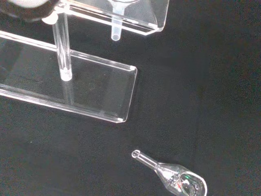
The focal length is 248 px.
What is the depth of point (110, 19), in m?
0.200
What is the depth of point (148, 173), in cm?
33.5
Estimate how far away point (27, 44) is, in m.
0.387
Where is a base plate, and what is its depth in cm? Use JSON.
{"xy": [85, 88], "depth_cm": 37.3}
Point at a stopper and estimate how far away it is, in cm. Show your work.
Position in the image: (175, 181)
Opposite edges: (163, 183), (175, 164)
Size in the image = sqrt((175 - 163)^2 + (183 - 164)^2) = 22 px
Actual size ≈ 3.0 cm
Depth = focal length * actual size / size in the image = 248 * 3.0 / 22 = 33.8 cm
